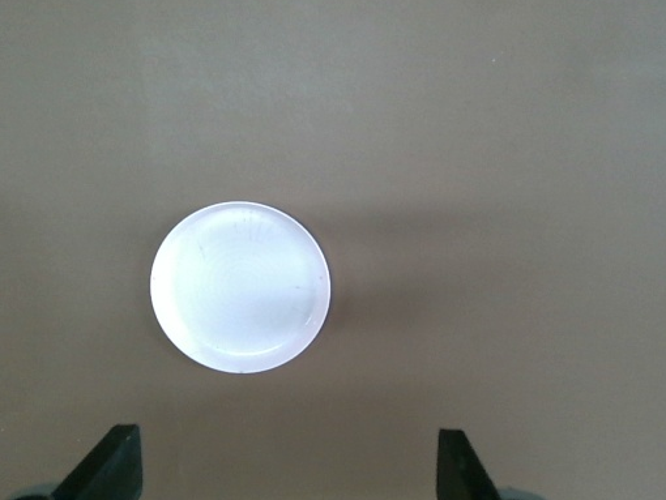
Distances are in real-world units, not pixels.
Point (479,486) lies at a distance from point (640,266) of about 544 mm.
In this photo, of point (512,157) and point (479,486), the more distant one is point (512,157).
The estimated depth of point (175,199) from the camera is 515 mm.
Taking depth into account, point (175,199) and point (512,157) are 350 mm apart.
